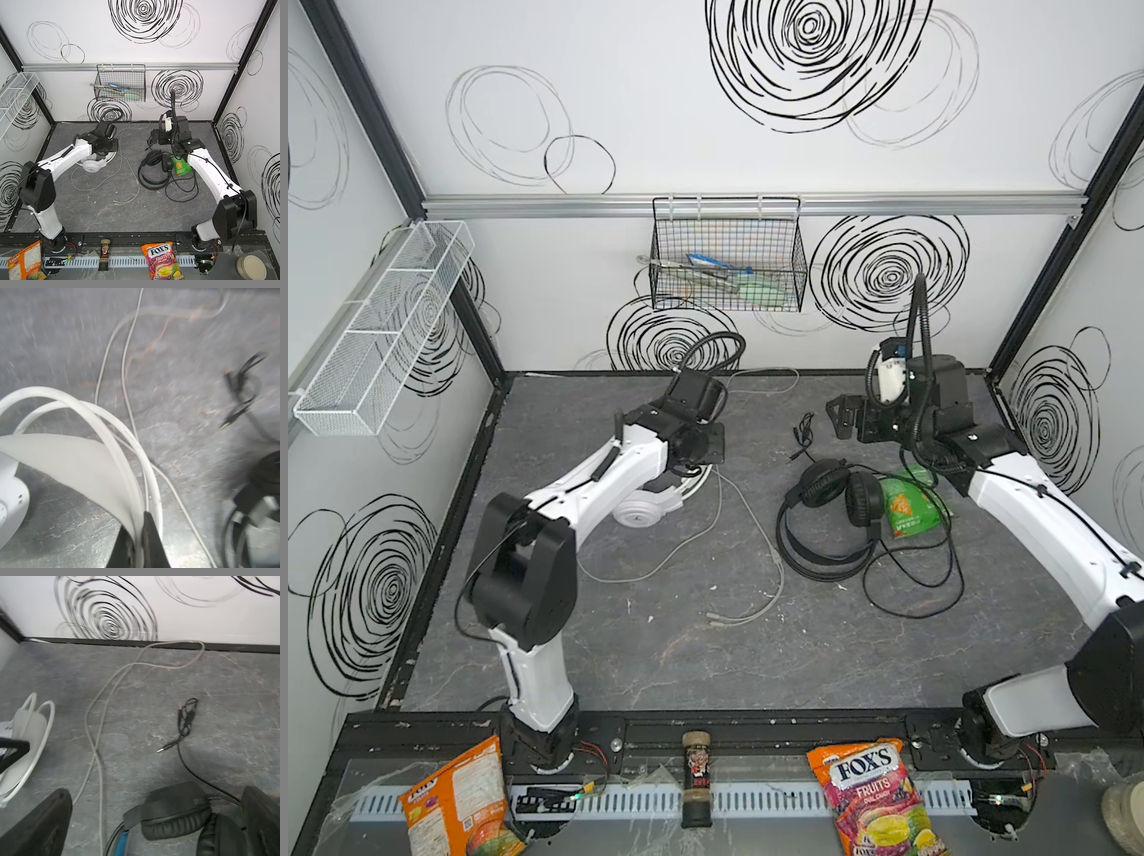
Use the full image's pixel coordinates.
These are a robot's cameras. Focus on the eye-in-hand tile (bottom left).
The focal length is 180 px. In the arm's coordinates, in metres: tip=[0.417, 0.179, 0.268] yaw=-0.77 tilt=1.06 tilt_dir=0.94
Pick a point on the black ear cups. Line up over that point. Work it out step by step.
Black ear cups: at (174, 812)
Spot straight below the gripper: (184, 809)
Offset right in the picture ≈ -0.011 m
Offset up in the picture ≈ -0.003 m
Picture right, in the arm's axes = (cos(yaw), sin(yaw)) = (cos(-0.77), sin(-0.77)) = (0.718, -0.696)
Picture up, in the arm's axes = (-sin(yaw), cos(yaw)) = (0.696, 0.718)
Move = offset right × picture right + offset up × picture up = -0.011 × (0.718, -0.696) + (-0.003) × (0.696, 0.718) = (-0.010, 0.006) m
New position = tip + move = (0.417, 0.179) + (-0.010, 0.006) = (0.407, 0.185) m
Length of the move = √((-0.010)² + 0.006²) = 0.012 m
Lined up to begin with (within 0.02 m)? 0.012 < 0.02, so yes
